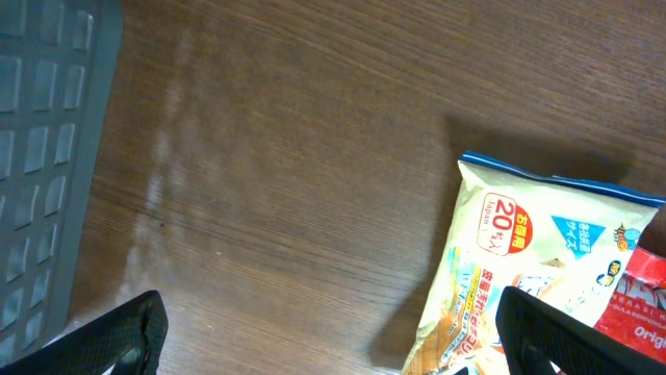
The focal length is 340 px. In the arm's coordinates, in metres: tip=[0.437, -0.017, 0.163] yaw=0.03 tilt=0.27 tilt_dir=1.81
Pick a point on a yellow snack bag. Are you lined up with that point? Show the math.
Yellow snack bag: pixel (544, 230)
Where the gripper would land: (345, 189)
Offset right in the picture ≈ 0.129 m
Offset up in the picture ≈ -0.015 m
Picture right, in the arm's axes = (cos(yaw), sin(yaw)) = (cos(0.03), sin(0.03)) = (1.000, 0.030)
Picture up, in the arm's axes = (-sin(yaw), cos(yaw)) = (-0.030, 1.000)
Move = offset right · picture right + offset up · picture up = 0.129 · (1.000, 0.030) + (-0.015) · (-0.030, 1.000) = (0.129, -0.011) m
New position = tip + move = (0.437, -0.017) + (0.129, -0.011) = (0.566, -0.028) m
Distance to move = √(0.129² + (-0.011)²) = 0.129 m
Lined up (within 0.02 m)? 0.129 ≥ 0.02, so no
